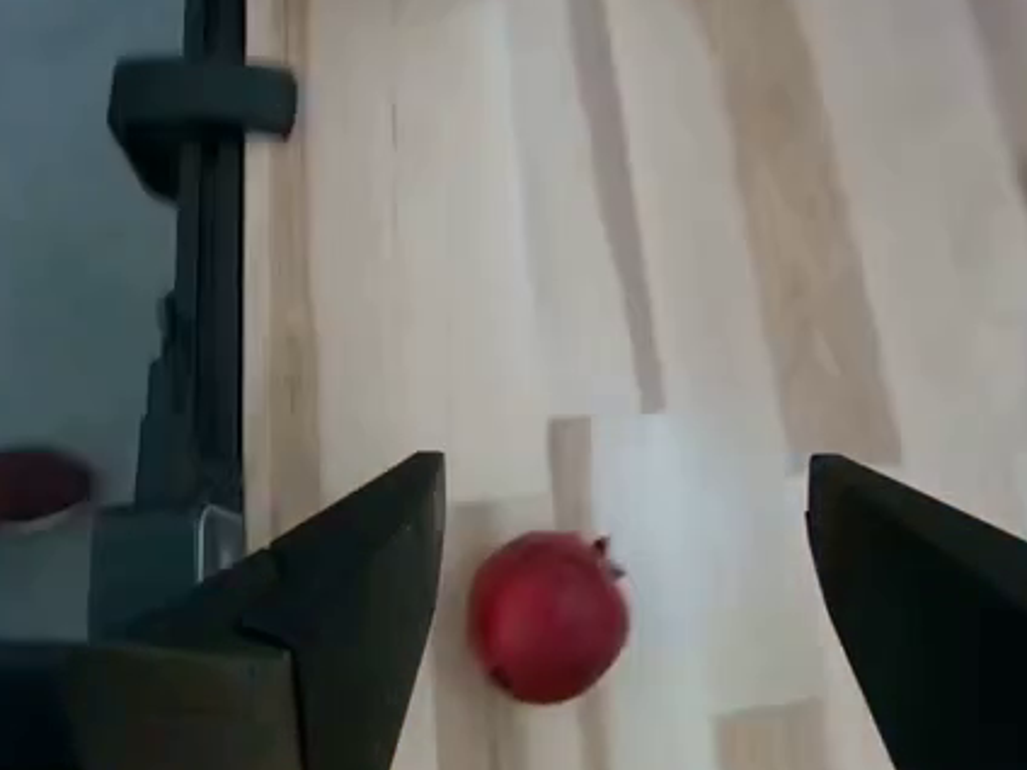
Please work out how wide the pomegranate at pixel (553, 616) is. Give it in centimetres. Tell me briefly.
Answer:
Best guess: 4.6 cm.
